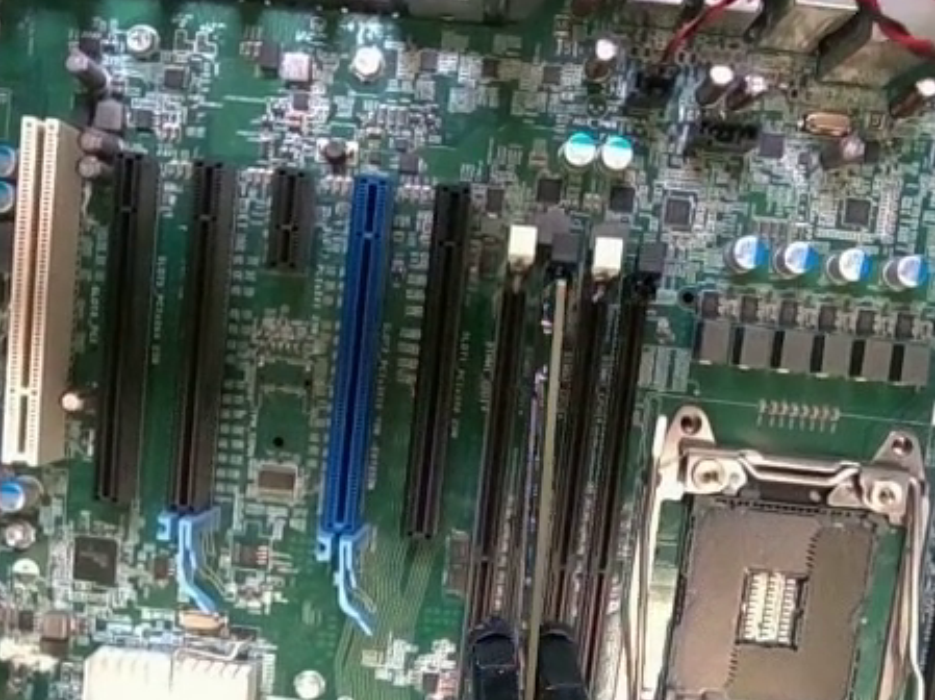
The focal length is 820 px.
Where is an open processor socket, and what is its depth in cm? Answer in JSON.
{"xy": [790, 590], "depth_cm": 21.7}
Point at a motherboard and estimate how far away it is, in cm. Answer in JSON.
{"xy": [269, 438], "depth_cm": 21.8}
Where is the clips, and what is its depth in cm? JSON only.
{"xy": [607, 246], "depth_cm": 19.3}
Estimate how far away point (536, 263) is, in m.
0.21
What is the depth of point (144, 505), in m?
0.22
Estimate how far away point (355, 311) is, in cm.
20.6
